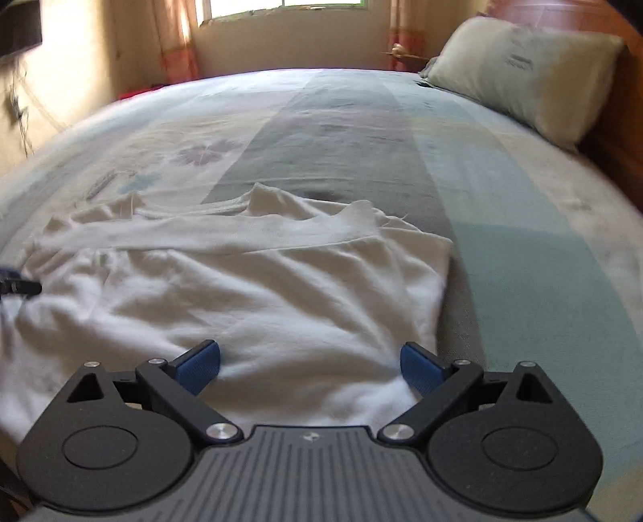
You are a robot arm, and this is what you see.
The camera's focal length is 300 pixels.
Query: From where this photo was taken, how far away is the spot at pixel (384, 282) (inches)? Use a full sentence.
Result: Looking through the camera, the spot at pixel (384, 282) is about 6.8 inches away.
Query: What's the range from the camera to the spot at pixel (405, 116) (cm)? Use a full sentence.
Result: From the viewpoint of this photo, the spot at pixel (405, 116) is 48.7 centimeters away.
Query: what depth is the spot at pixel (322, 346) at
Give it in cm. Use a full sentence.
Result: Measured from the camera, the spot at pixel (322, 346) is 14.7 centimeters away.
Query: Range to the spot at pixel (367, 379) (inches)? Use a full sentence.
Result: The camera is separated from the spot at pixel (367, 379) by 5.4 inches.
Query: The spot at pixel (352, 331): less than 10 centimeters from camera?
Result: No.
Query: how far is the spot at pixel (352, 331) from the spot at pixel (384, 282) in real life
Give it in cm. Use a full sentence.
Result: Measured in 3D, the distance from the spot at pixel (384, 282) to the spot at pixel (352, 331) is 3.8 centimeters.
